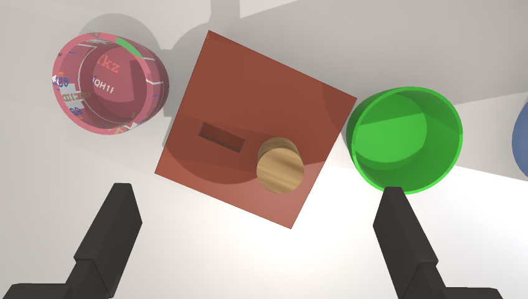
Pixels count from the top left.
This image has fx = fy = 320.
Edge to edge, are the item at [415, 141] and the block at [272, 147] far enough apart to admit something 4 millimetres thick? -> yes
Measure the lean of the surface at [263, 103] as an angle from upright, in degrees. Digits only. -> 90
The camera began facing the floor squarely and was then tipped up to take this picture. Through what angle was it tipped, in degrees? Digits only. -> 14
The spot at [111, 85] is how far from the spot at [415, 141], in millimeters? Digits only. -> 211
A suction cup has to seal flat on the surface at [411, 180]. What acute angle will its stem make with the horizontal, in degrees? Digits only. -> 7
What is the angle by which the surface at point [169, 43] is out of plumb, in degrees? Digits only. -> 90
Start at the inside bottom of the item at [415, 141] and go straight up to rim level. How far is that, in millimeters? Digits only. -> 32
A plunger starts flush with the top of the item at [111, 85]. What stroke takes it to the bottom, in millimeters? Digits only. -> 34
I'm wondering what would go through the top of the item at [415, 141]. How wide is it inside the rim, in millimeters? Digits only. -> 62
